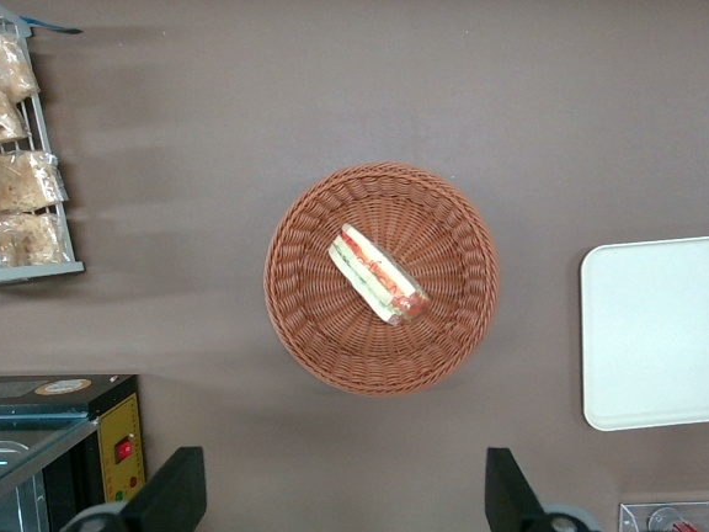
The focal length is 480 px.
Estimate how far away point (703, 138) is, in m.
0.602
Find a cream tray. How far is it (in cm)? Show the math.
Position in the image: (676, 333)
Edge pixels: (672, 240), (687, 423)
Span in the image = √((687 − 672)² + (423 − 240)²) = 184 px
Physical span ≈ 25.2 cm
Distance from the camera = focal length × physical span ÷ span in the image = 480 × 25.2 ÷ 184 = 65.7 cm
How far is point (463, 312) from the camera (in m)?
0.597
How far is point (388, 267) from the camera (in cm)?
55.2
